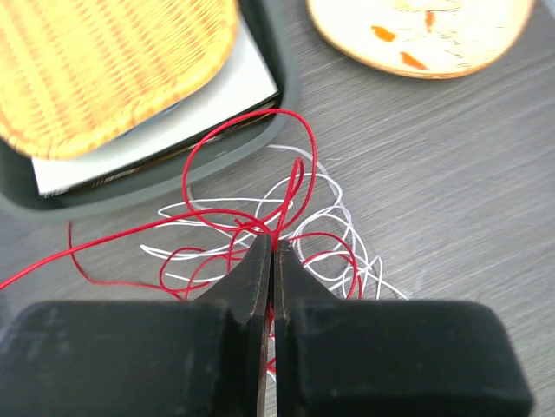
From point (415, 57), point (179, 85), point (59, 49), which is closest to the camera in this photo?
point (179, 85)

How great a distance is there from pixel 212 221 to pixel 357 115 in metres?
0.161

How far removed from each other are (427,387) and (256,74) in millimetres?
283

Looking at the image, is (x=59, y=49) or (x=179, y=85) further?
(x=59, y=49)

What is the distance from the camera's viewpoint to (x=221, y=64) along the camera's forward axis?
0.237m

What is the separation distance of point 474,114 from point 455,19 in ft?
0.287

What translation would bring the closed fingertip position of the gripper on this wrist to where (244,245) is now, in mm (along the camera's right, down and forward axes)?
(-27, 14, 147)

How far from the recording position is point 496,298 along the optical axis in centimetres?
27.7

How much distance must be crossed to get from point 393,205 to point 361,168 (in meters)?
0.043

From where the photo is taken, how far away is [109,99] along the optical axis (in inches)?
9.79

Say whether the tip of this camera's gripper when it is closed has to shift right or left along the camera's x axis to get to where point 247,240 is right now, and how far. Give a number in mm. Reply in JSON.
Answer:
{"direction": "left", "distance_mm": 24}

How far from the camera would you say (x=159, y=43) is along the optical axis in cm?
25.5

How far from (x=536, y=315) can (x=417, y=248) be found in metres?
0.107

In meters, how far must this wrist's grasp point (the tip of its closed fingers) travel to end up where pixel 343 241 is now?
0.153

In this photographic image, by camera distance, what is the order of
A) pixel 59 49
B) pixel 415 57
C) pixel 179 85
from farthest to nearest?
1. pixel 415 57
2. pixel 59 49
3. pixel 179 85

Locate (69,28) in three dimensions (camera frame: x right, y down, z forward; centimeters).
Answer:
(-16.7, -14.4, 26.9)

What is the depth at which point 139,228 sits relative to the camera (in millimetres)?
300

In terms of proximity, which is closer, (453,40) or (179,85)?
(179,85)

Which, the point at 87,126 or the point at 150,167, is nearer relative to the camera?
the point at 87,126

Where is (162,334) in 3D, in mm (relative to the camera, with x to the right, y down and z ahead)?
(-11, 12, 33)

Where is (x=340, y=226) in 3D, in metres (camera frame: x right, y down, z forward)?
(0.053, 0.016, 0.293)

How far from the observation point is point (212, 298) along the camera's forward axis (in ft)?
0.272

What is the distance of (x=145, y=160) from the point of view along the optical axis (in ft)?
0.915

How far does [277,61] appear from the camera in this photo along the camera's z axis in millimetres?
266

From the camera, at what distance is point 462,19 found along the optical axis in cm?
30.2

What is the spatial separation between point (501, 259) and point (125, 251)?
324 millimetres

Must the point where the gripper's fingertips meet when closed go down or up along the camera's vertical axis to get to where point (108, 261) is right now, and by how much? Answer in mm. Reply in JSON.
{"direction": "down", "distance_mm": 30}
